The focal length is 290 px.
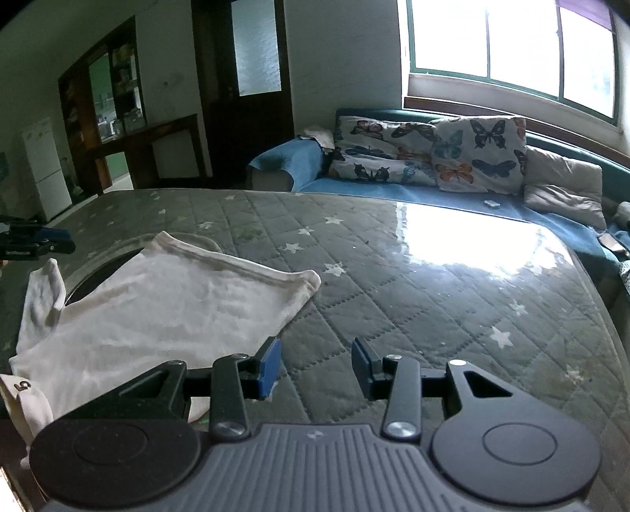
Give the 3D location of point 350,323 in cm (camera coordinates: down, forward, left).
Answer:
(4.7, 26.9, -3.3)

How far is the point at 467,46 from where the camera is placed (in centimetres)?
164.5

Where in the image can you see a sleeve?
(43,292)

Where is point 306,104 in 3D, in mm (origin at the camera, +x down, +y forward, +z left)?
(-1197, 1837, 63)

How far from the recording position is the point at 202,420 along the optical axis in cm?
18.9

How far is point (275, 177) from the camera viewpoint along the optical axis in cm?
130.7

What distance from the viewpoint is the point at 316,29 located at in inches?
58.32

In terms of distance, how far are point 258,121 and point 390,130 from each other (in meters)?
1.242

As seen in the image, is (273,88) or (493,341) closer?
(493,341)

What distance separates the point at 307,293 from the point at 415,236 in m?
0.189

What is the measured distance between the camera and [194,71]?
6.329 ft

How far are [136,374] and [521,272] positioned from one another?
0.447 metres

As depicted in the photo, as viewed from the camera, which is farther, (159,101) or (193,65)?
(159,101)

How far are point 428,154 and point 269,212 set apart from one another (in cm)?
135.4

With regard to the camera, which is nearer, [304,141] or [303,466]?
[303,466]

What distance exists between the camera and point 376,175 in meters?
1.497

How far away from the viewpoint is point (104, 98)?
3152 millimetres

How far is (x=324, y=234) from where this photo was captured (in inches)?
16.09
